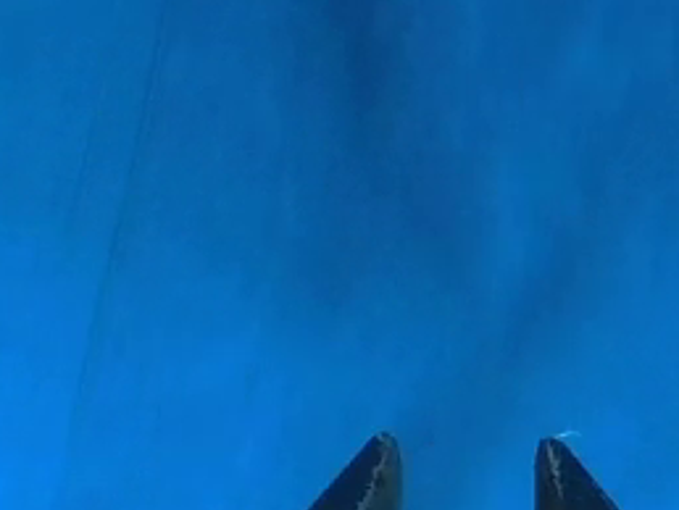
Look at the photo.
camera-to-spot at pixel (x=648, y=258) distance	162 mm
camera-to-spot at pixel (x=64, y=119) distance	150 mm
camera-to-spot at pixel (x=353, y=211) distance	158 mm
